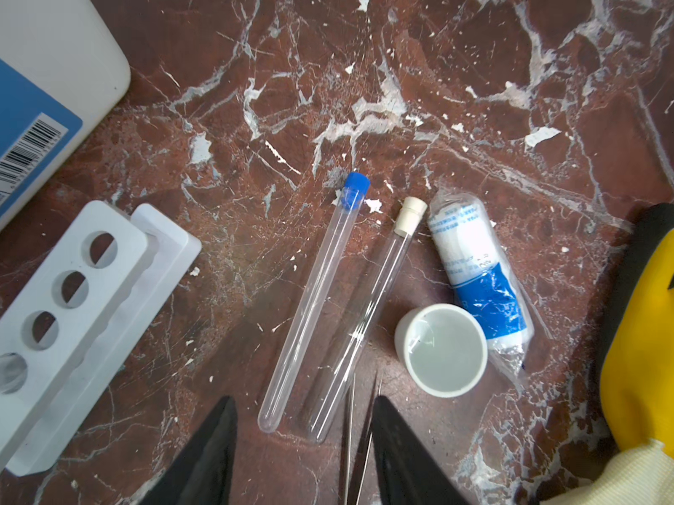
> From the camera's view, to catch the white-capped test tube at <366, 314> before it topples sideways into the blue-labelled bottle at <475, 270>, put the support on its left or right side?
right
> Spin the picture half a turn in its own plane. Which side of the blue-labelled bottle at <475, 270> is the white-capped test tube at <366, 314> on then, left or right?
right
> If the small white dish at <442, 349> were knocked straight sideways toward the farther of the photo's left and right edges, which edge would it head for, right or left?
left
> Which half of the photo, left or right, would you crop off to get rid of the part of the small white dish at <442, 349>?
right
